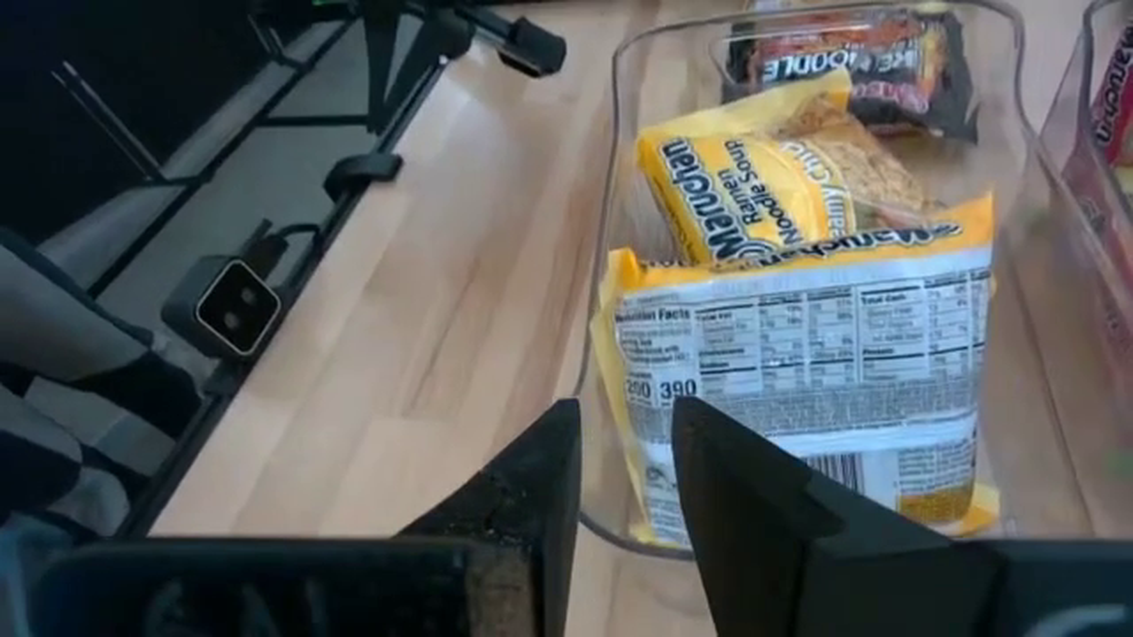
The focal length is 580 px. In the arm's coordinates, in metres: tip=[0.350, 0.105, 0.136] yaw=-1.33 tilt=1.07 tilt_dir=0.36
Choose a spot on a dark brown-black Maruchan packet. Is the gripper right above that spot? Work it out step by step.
Dark brown-black Maruchan packet: at (898, 45)
Where the gripper would land: (679, 608)
Gap right in the image: about 0.182 m
Gap up in the image: about 0.316 m
Image right, in the arm's axes = (cos(yaw), sin(yaw)) = (cos(-1.33), sin(-1.33)) = (0.238, -0.971)
Image up, in the arm's axes = (-sin(yaw), cos(yaw)) = (0.971, 0.238)
Move = gap right * image right + gap up * image up = 0.182 * (0.238, -0.971) + 0.316 * (0.971, 0.238) = (0.350, -0.102) m
New position = tip + move = (0.350, 0.105) + (0.350, -0.102) = (0.700, 0.003) m
Length of the move = sqrt(0.350^2 + (-0.102)^2) = 0.365 m
Lined up (within 0.02 m)? 0.365 >= 0.02, so no
